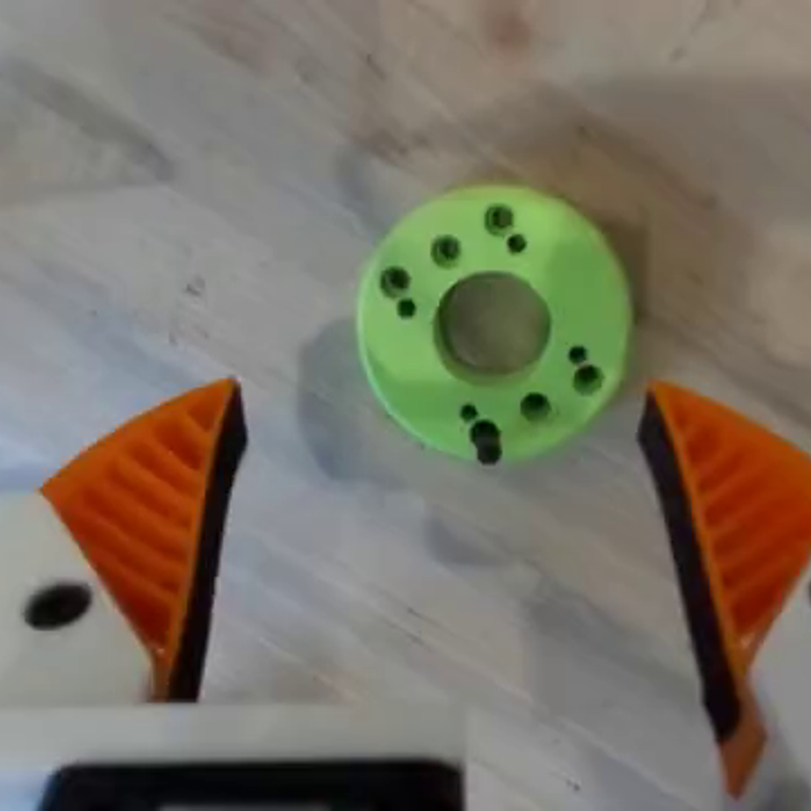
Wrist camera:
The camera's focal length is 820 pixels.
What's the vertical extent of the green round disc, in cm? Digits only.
2.1
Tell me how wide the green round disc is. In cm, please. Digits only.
8.6
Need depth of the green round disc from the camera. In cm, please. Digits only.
26.0
